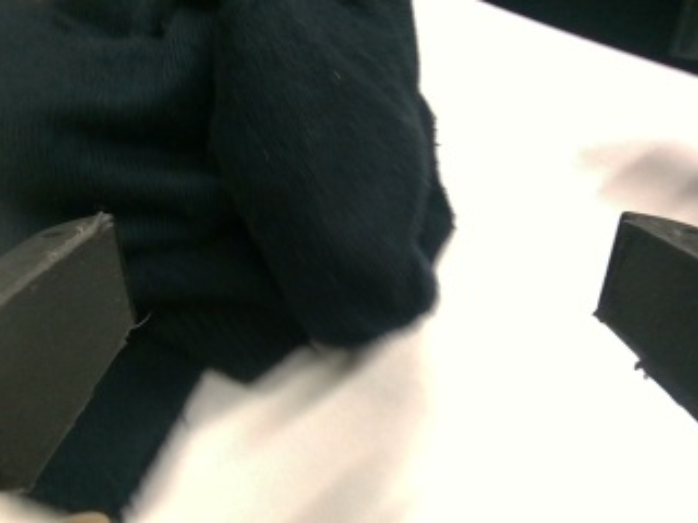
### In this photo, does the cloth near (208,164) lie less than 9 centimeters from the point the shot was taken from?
nope

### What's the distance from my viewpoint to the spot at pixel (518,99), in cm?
The camera is 36 centimeters from the spot at pixel (518,99).

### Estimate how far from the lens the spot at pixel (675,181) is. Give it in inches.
Close to 12 inches.

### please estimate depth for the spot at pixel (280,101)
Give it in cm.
14 centimeters from the camera.

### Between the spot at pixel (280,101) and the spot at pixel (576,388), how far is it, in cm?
That's roughly 15 centimeters.

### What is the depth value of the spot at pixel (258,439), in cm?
It's roughly 15 centimeters from the lens.

